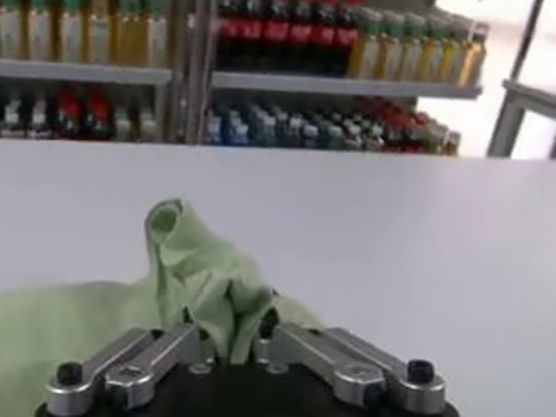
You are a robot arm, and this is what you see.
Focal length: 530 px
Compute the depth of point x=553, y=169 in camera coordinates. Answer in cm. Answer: 78.4 centimetres.
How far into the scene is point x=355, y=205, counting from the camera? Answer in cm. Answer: That's 55.0 centimetres.
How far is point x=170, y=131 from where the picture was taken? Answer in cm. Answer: The depth is 139.8 centimetres.
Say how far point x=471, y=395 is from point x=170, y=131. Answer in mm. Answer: ~1185 millimetres
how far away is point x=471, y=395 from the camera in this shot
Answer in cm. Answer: 32.7 centimetres.
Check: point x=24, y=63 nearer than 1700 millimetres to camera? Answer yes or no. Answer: Yes
